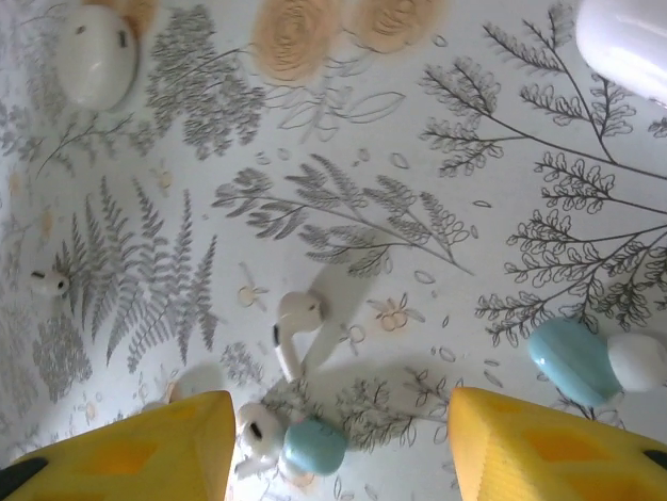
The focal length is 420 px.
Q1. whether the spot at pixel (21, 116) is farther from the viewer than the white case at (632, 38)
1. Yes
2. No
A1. 1. Yes

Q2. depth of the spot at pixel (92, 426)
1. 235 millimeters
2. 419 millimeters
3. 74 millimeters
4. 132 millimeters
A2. 1. 235 millimeters

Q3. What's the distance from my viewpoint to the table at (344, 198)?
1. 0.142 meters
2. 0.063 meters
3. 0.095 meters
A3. 1. 0.142 meters

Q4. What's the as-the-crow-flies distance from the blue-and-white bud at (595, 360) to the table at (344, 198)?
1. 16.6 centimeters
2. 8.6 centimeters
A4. 2. 8.6 centimeters

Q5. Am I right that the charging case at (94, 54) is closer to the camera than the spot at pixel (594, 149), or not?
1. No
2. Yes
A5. 1. No

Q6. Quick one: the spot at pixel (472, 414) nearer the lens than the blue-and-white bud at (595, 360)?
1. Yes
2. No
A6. 1. Yes

